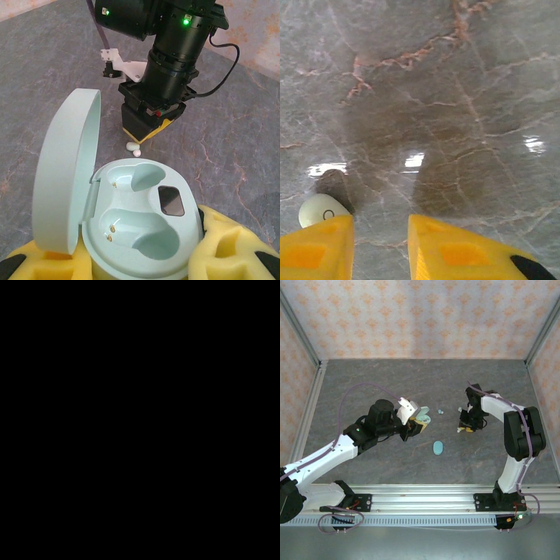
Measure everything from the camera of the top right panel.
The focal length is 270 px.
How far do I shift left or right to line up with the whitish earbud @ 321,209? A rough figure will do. Probably 2 centimeters to the left.
